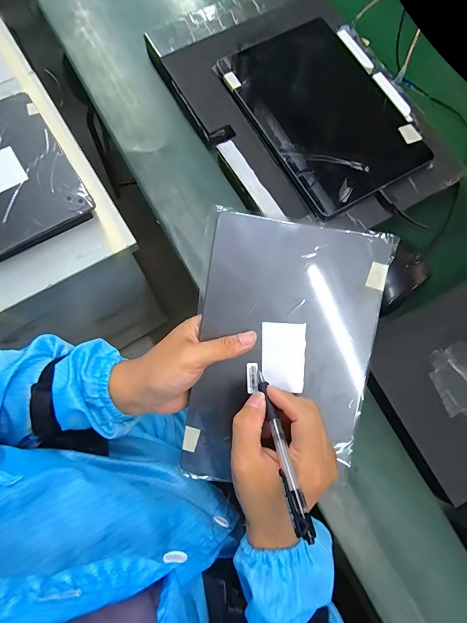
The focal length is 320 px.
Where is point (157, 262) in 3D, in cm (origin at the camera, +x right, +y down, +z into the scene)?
(-30.6, -19.5, 128.4)

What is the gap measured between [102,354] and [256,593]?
24.0 cm

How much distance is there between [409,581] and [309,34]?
650mm

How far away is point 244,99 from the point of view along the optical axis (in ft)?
1.334

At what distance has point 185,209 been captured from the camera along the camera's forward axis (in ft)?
1.343

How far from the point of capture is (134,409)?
30.7 centimetres

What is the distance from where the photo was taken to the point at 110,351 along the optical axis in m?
0.328

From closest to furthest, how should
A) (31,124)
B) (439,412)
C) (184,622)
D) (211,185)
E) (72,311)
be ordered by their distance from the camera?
(184,622), (439,412), (211,185), (31,124), (72,311)

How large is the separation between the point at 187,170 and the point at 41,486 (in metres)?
0.370

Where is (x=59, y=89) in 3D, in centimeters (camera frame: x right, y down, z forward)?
(-65.3, -83.4, 120.3)

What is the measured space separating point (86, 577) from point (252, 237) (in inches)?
10.97

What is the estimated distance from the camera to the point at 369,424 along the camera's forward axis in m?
0.350

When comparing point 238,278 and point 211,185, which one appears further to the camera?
point 211,185

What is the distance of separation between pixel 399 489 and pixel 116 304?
0.614 meters

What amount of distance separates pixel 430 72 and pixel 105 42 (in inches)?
23.08

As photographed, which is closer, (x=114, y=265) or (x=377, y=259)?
(x=377, y=259)

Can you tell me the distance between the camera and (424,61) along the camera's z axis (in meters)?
0.619

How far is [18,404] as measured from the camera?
0.309 m

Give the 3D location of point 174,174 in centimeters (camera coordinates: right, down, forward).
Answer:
(-7.7, -17.9, 42.0)

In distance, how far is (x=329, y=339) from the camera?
313 millimetres

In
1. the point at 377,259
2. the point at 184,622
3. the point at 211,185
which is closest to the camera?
the point at 184,622

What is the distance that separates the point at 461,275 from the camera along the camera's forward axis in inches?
15.04

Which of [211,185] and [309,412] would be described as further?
[211,185]
